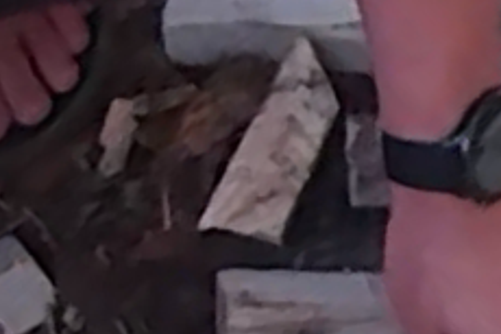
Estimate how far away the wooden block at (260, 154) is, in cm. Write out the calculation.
Edge pixels: (310, 43), (220, 233)
Actual span ≈ 9.6 cm
Span in the image = √((310 - 220)² + (233 - 43)²) = 210 px
Focal length ≈ 1320 px
Depth = focal length × actual span / span in the image = 1320 × 9.6 / 210 = 60.3 cm
